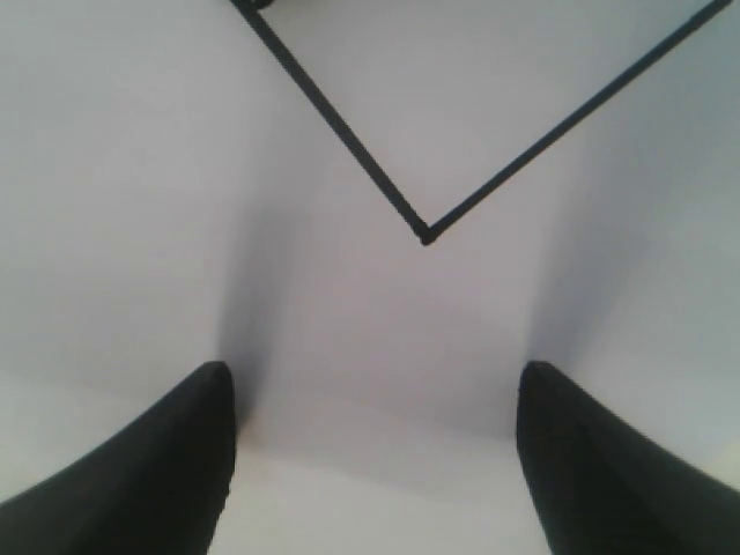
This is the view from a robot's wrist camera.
To face the drawn square seen at (464, 94) head-on, the hand should translate 0.8 inches to the right and 2.4 inches up.
To be level with the drawn square seen at (464, 94), the gripper must still advance 1.1 inches.
